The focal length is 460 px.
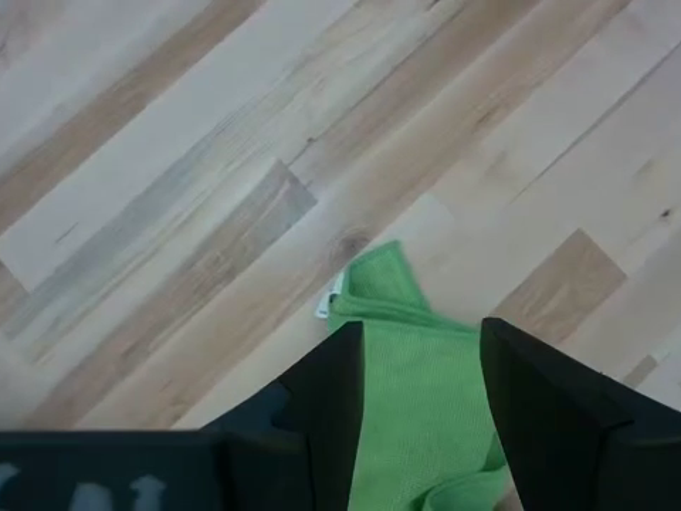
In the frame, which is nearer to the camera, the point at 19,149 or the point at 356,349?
the point at 356,349

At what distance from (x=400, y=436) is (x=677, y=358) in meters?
0.187

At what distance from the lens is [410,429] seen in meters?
0.272

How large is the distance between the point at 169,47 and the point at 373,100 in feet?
0.487

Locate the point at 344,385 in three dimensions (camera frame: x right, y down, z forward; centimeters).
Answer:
(0.1, 2.2, 7.6)

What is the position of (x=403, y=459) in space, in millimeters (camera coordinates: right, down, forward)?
(37, 119, 265)

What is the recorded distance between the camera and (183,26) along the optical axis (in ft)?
1.090

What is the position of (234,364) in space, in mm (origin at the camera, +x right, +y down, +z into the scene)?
(-68, 71, 306)

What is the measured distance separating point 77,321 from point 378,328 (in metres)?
0.202

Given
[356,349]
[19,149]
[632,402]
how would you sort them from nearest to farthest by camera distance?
[632,402] < [356,349] < [19,149]

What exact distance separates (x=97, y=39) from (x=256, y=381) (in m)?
0.264

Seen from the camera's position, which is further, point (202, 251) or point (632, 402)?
point (202, 251)

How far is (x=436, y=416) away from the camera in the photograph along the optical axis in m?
0.273

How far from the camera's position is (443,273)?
29.9 cm

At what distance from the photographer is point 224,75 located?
0.326 m

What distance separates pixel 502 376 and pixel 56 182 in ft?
1.113

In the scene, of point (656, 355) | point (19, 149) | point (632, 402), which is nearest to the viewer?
point (632, 402)

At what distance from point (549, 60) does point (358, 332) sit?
29.3 centimetres

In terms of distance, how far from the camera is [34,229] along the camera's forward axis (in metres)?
0.328

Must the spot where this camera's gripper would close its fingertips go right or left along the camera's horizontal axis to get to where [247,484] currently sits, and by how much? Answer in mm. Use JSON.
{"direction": "left", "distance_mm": 27}

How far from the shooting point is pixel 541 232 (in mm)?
295

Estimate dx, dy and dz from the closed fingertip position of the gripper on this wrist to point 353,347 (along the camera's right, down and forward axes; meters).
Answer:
(-0.016, -0.002, -0.019)

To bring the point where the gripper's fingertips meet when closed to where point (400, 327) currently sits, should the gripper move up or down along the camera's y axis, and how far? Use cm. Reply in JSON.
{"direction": "down", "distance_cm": 2.4}

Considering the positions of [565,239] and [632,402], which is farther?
[565,239]

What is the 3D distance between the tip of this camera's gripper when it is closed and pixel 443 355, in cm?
18.1

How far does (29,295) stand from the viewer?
0.323 m

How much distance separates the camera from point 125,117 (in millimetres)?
330
